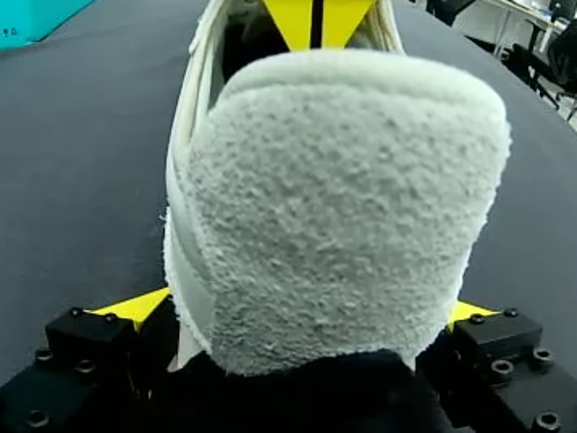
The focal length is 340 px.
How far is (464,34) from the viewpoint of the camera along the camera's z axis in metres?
3.06

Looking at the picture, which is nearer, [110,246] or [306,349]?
[306,349]

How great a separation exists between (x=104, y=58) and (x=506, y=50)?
14.359 ft

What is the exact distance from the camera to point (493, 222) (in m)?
0.19

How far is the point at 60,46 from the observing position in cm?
28.3

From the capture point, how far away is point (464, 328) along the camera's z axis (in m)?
0.07

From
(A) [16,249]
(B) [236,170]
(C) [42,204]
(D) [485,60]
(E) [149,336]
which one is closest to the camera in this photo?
(B) [236,170]

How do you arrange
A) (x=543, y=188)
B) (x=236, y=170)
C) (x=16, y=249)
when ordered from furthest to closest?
(x=543, y=188) > (x=16, y=249) > (x=236, y=170)

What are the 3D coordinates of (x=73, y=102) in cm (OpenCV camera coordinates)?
(-16.7, -8.1, 21.5)

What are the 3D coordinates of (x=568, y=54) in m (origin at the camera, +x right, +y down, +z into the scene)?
(2.411, -1.273, 1.931)

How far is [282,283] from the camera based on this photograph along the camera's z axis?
60mm

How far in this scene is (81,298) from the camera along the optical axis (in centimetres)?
12.4

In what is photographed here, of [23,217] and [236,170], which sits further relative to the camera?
[23,217]

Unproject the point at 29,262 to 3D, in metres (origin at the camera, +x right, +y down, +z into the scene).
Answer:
(-0.122, 0.027, 0.128)

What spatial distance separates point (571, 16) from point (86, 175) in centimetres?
481.9

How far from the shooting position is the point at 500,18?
2.89 metres

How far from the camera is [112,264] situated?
139 millimetres

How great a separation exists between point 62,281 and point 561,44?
10.881 feet

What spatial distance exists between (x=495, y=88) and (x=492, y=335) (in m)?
0.41

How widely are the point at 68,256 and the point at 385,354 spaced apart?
140 millimetres

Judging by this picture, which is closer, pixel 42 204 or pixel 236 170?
pixel 236 170

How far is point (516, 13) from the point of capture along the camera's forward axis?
2.74m

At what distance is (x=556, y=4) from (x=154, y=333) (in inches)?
186.68
